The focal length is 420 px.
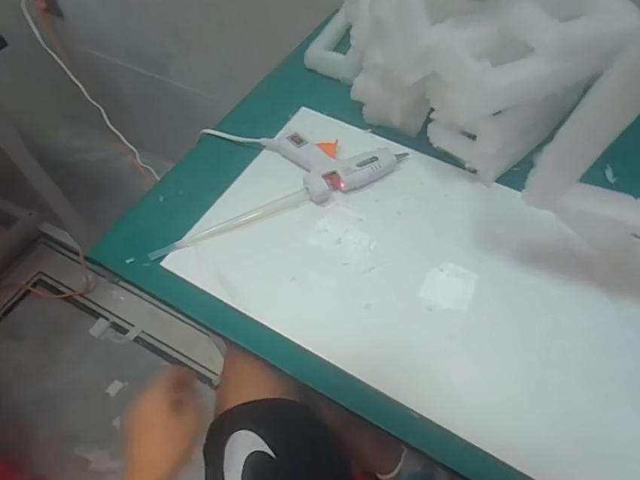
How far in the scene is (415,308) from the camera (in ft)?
1.426

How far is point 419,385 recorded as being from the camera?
40.4 centimetres

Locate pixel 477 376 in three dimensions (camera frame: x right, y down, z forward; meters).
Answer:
(0.152, 0.132, 0.405)

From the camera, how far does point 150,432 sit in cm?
41.0

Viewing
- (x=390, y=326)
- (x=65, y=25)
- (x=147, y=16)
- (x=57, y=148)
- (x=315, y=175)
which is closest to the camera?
(x=390, y=326)

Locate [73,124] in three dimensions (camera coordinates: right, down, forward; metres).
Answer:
(-0.938, -0.440, 1.596)

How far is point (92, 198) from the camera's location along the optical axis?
1.696 m

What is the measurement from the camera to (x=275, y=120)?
0.588 metres

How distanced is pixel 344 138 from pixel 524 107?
216mm

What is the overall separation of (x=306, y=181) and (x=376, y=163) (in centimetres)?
8.8

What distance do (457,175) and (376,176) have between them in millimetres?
106

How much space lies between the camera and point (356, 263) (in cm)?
45.8

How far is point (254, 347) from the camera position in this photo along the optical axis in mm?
415

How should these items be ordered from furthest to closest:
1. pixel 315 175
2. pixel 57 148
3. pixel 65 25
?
pixel 57 148 → pixel 65 25 → pixel 315 175

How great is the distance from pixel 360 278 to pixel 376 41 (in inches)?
9.84

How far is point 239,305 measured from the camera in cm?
42.6

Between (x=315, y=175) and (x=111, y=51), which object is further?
(x=111, y=51)

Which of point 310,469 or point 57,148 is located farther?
point 57,148

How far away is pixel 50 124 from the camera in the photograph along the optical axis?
1.547 meters

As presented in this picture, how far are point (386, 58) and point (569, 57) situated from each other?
0.562ft

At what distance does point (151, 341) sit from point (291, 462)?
2.659ft

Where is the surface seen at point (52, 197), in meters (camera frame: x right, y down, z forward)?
(-0.613, -0.097, 0.960)

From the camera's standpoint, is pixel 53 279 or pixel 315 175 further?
pixel 53 279
